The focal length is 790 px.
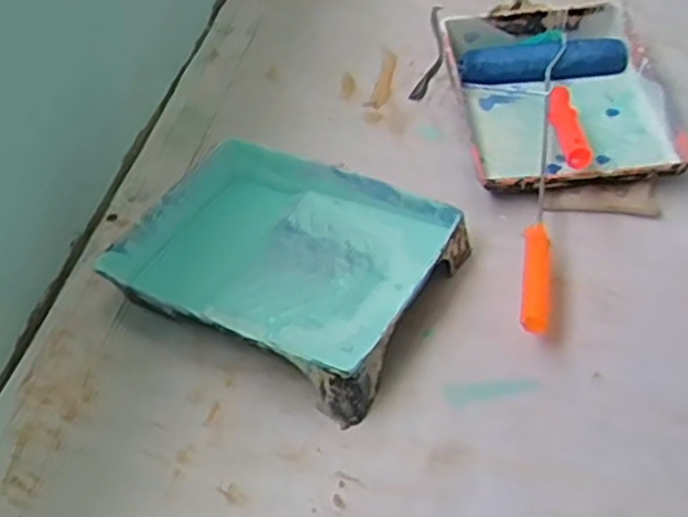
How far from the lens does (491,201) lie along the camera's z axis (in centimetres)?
95.2

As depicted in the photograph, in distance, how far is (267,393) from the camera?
0.815 m

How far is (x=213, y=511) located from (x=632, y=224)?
1.868ft

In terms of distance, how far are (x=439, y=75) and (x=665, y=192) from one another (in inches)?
14.50

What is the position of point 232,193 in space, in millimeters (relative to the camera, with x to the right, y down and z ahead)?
(-139, -81, 986)

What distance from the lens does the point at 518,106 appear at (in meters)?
1.050

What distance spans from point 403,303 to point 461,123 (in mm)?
321

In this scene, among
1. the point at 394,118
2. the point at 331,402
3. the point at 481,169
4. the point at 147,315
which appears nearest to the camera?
the point at 331,402

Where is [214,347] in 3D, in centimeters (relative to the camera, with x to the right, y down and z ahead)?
(-14.0, 9.7, 85.5)

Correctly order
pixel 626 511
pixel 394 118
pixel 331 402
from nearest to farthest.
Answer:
1. pixel 626 511
2. pixel 331 402
3. pixel 394 118

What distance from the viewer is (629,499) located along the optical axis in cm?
69.9

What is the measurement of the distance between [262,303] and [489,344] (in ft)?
0.798

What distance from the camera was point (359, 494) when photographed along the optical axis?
2.382 ft

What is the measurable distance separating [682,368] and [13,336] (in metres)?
0.697

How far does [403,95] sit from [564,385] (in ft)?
1.726

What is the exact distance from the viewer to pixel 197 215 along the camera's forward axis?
95.4 centimetres

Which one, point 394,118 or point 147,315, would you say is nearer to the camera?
point 147,315

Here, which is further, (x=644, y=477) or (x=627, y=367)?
(x=627, y=367)

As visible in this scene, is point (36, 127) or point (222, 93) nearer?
point (36, 127)

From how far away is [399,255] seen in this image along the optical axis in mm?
880

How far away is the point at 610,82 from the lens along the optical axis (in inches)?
42.35

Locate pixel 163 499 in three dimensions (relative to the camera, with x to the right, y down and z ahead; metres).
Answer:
(-0.169, 0.226, 0.741)

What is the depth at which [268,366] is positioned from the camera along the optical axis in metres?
0.834
